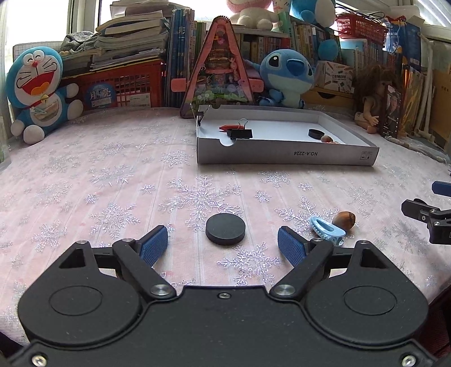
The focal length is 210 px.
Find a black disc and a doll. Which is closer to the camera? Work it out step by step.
Black disc: at (224, 228), depth ≈ 17.1 cm
Doll: at (371, 80), depth ≈ 48.1 cm
Compare the depths: 17.1 < 48.1
Closer to the camera: black disc
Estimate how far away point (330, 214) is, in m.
0.20
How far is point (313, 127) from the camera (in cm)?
46.0
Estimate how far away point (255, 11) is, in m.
0.52
